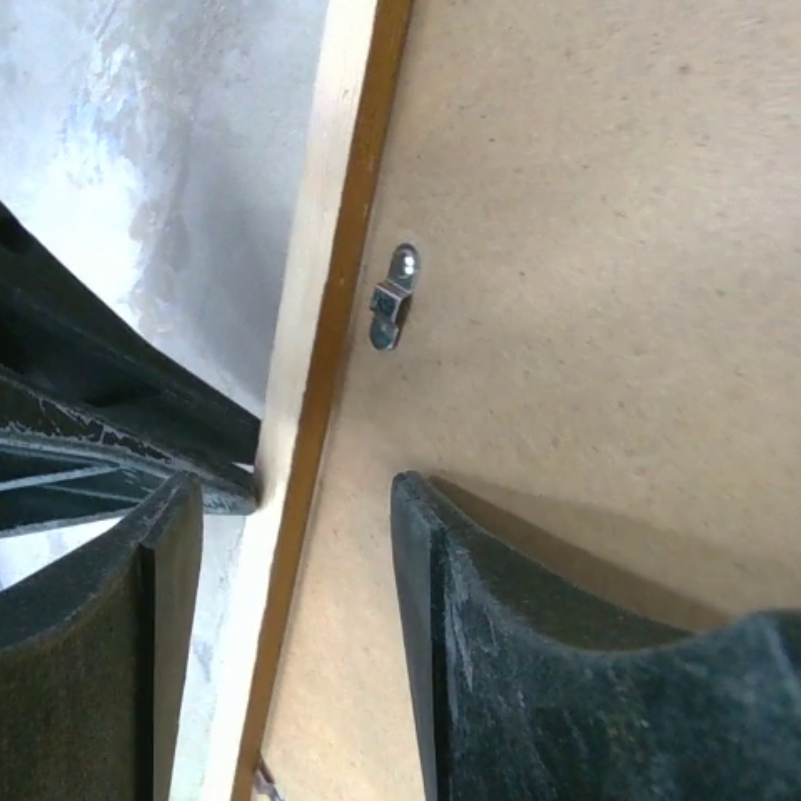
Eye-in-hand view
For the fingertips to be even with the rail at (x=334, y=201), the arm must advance 4.3 cm.
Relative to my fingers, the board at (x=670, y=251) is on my right.
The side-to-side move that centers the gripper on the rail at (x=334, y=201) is 0.8 cm to the right.
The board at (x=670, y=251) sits 10.5 cm from the camera.
